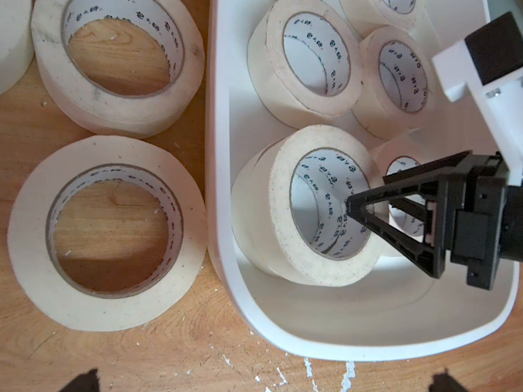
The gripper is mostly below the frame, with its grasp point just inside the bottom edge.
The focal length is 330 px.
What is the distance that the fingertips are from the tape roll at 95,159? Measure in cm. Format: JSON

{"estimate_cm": 17.1}

